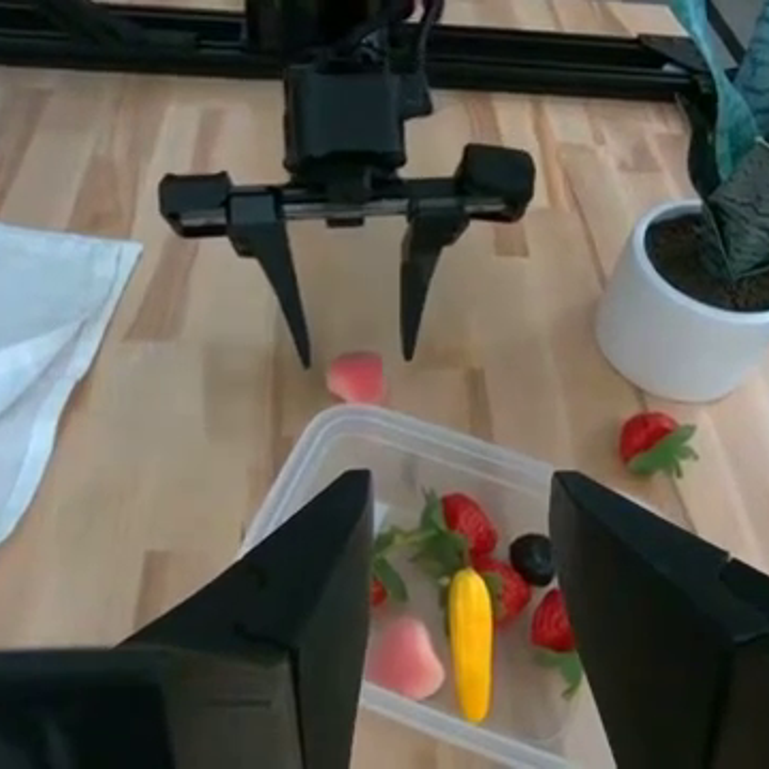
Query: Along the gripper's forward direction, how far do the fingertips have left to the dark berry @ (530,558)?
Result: 178 mm ahead.
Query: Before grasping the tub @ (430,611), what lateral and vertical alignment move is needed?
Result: Adjust 3 mm left and 154 mm down.
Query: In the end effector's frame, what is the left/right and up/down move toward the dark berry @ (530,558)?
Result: You'd move 44 mm right and 134 mm down.
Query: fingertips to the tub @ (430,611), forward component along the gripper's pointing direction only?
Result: 166 mm along the approach axis.
